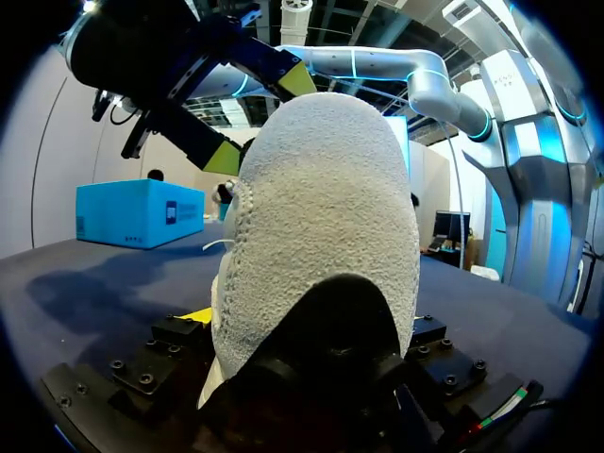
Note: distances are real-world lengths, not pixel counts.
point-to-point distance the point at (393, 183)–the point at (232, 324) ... 7.8cm.
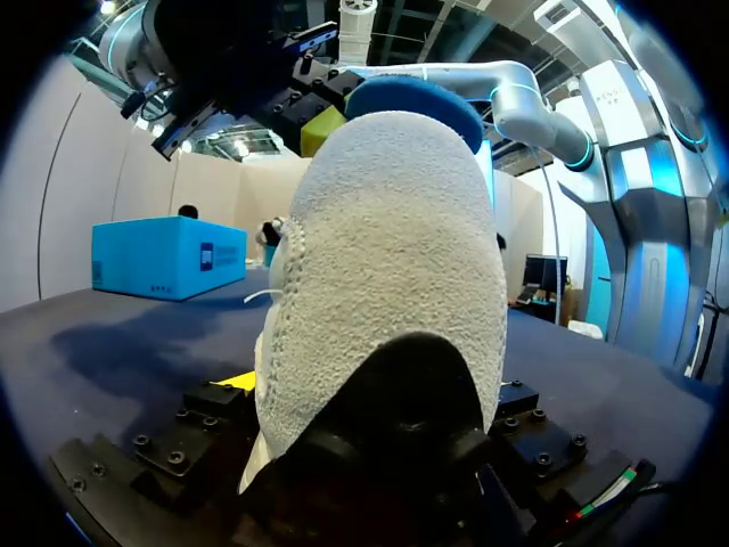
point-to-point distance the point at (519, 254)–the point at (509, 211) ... 50.3cm.
